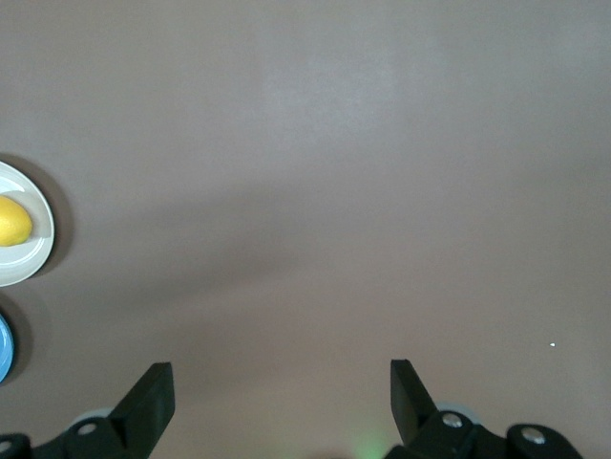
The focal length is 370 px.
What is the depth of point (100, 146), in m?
0.553
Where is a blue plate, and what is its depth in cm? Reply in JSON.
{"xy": [5, 334], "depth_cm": 59.0}
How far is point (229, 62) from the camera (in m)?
0.541
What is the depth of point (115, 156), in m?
0.558
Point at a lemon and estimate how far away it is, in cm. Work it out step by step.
Position in the image: (15, 222)
Opposite edges: (16, 202), (16, 244)
Apparent size = 244 - 202 = 42 px
True size ~ 6.1 cm
Depth = focal length * true size / apparent size = 370 * 6.1 / 42 = 53.7 cm
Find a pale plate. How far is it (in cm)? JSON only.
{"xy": [24, 258], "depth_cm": 56.7}
